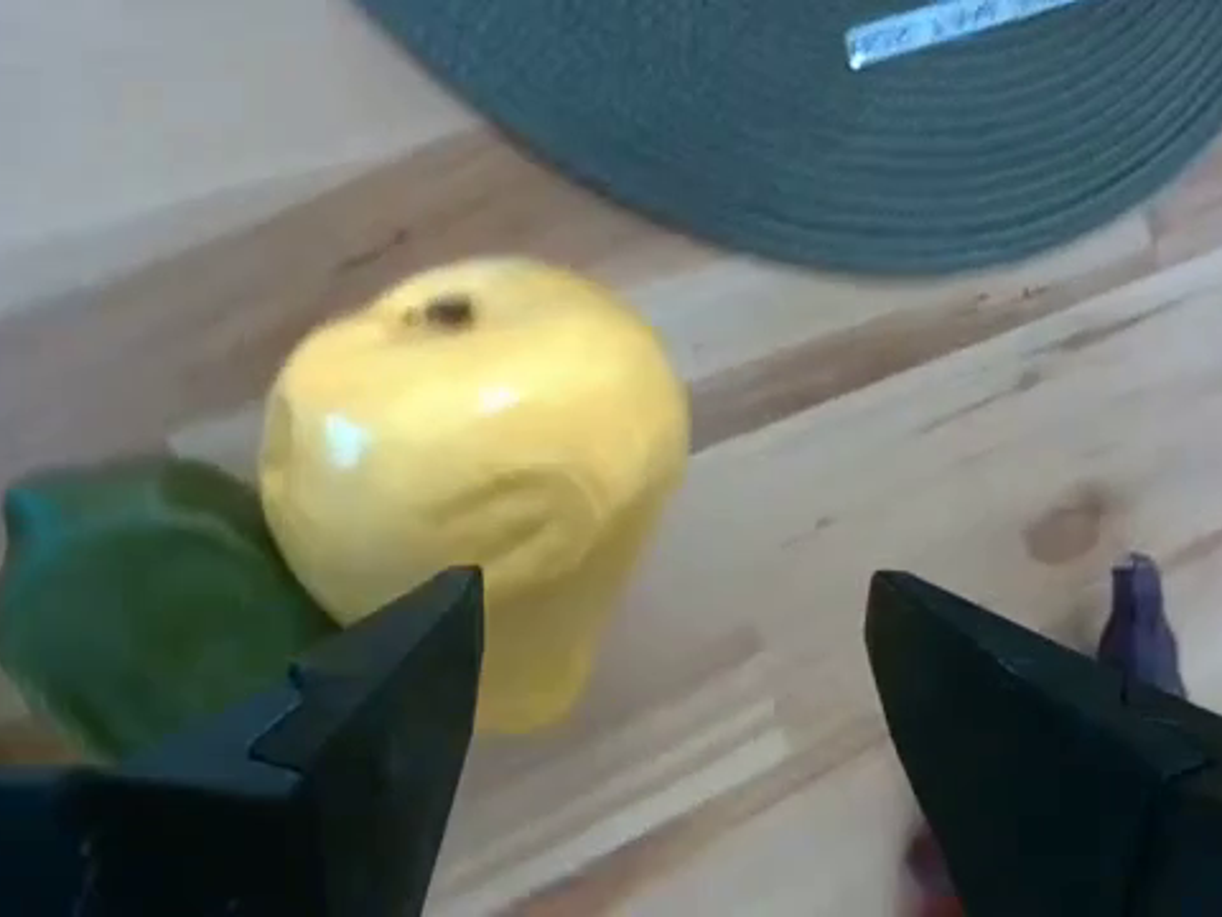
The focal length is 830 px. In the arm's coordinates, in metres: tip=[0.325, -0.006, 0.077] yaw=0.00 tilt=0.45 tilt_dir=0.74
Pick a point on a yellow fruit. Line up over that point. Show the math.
Yellow fruit: at (474, 477)
Where the gripper would land: (603, 565)
Error right in the picture ~ -0.023 m
Error up in the picture ~ 0.016 m
Picture right, in the arm's axes = (cos(yaw), sin(yaw)) = (cos(0.00), sin(0.00)) = (1.000, 0.000)
Picture up, in the arm's axes = (-sin(yaw), cos(yaw)) = (0.000, 1.000)
Move = error right * picture right + error up * picture up = -0.023 * (1.000, 0.000) + 0.016 * (0.000, 1.000) = (-0.023, 0.016) m
Goal = tip + move = (0.325, -0.006) + (-0.023, 0.016) = (0.302, 0.010) m
Distance to move = sqrt((-0.023)**2 + 0.016**2) = 0.028 m
Lined up to begin with (within 0.02 m)? 0.028 >= 0.02, so no
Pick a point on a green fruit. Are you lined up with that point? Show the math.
Green fruit: at (128, 604)
Where the gripper would land: (603, 565)
Error right in the picture ~ -0.077 m
Error up in the picture ~ -0.006 m
Picture right, in the arm's axes = (cos(yaw), sin(yaw)) = (cos(0.00), sin(0.00)) = (1.000, 0.000)
Picture up, in the arm's axes = (-sin(yaw), cos(yaw)) = (0.000, 1.000)
Move = error right * picture right + error up * picture up = -0.077 * (1.000, 0.000) + (-0.006) * (0.000, 1.000) = (-0.077, -0.006) m
Goal = tip + move = (0.325, -0.006) + (-0.077, -0.006) = (0.248, -0.012) m
Distance to move = sqrt((-0.077)**2 + (-0.006)**2) = 0.077 m
Lined up (within 0.02 m)? 0.077 >= 0.02, so no
